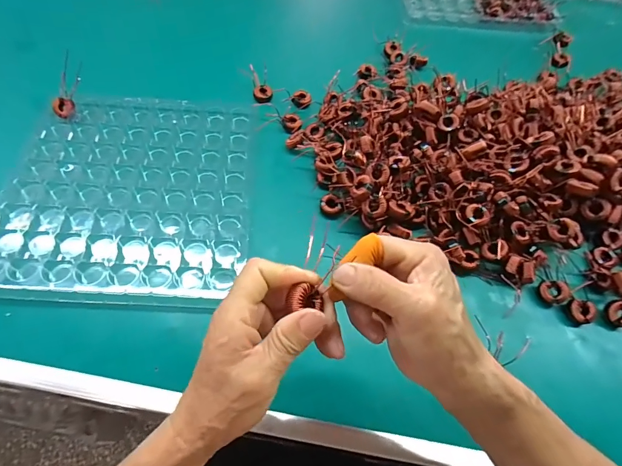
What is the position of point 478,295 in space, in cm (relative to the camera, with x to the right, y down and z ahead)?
(18.3, 6.9, 43.2)

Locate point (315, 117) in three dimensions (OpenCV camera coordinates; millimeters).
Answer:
(4, -159, 510)

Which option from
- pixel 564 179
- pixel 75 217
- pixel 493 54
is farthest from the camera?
pixel 493 54

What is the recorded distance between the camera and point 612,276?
43.8 cm

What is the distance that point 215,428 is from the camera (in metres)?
0.219

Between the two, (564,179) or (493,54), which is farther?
(493,54)

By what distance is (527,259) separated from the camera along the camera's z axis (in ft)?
1.434

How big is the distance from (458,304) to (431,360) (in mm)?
40

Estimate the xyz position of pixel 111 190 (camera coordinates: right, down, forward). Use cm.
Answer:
(-23.9, -5.0, 41.8)

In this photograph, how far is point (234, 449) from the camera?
1.356ft

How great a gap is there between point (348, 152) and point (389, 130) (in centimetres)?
7.5

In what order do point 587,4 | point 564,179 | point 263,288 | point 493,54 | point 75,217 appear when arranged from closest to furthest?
point 263,288 < point 75,217 < point 564,179 < point 493,54 < point 587,4

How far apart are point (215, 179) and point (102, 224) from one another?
0.460 ft

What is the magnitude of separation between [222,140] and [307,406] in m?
0.336

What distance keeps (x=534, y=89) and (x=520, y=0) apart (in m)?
0.267

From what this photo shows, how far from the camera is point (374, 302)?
0.766 ft

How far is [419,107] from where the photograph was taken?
0.487 metres

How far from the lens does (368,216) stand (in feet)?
1.386

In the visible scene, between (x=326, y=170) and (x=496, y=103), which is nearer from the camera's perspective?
(x=326, y=170)

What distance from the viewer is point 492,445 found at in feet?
0.912

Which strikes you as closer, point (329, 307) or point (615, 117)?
point (329, 307)

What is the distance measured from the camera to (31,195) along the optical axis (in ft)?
1.297

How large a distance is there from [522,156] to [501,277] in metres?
0.140
